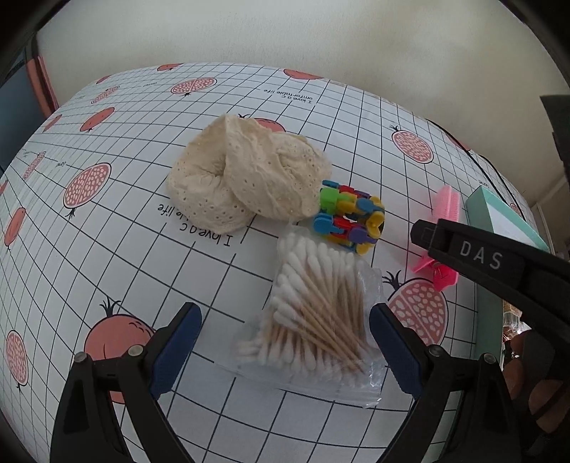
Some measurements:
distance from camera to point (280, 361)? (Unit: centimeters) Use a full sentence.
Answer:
Measured from the camera, point (280, 361) is 9.2 cm away.
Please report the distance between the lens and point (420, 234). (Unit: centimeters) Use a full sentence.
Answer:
From the viewpoint of this photo, point (420, 234) is 13.0 cm away.
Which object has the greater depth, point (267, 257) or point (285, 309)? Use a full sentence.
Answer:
Of point (267, 257) and point (285, 309), the more distant from the viewpoint is point (267, 257).
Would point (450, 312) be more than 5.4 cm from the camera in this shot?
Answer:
Yes
